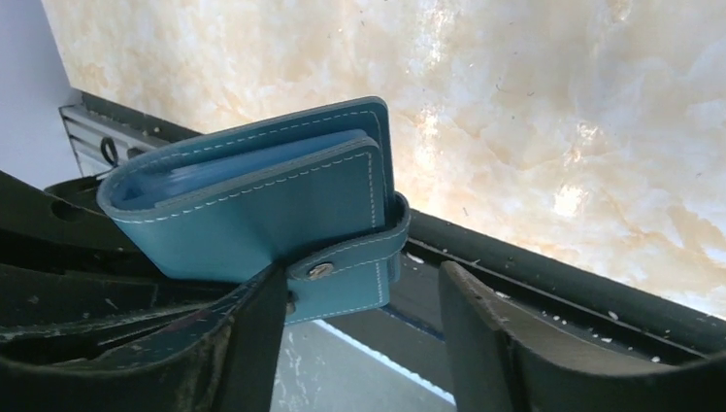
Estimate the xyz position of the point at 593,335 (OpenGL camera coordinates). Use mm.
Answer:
(140, -78, -248)

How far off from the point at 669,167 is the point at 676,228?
3.2 centimetres

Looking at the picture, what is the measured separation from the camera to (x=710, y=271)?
0.649 ft

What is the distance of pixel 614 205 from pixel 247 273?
18.7 centimetres

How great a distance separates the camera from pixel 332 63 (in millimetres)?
293

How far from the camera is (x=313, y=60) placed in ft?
0.99

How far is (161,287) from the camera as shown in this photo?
0.436 ft

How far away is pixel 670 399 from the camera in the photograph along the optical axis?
39 mm

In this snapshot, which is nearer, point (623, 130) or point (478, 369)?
point (478, 369)

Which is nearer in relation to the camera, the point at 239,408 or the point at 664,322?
the point at 239,408

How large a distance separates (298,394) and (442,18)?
0.46m

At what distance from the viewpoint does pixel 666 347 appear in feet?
0.75

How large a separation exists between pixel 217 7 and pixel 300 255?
11.47 inches

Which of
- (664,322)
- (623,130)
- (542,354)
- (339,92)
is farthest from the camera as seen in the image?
(339,92)

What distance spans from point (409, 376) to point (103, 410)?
1.158 ft

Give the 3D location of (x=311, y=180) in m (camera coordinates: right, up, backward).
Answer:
(-0.014, 0.007, -0.111)

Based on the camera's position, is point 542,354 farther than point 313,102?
No

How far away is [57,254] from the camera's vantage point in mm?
124

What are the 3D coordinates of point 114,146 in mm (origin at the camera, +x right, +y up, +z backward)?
(-328, 79, -560)

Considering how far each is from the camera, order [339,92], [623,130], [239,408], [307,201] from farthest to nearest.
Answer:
[339,92] → [623,130] → [307,201] → [239,408]

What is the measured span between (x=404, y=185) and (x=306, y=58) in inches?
4.59

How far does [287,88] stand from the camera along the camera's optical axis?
33.0cm

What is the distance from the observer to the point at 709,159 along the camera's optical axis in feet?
0.60
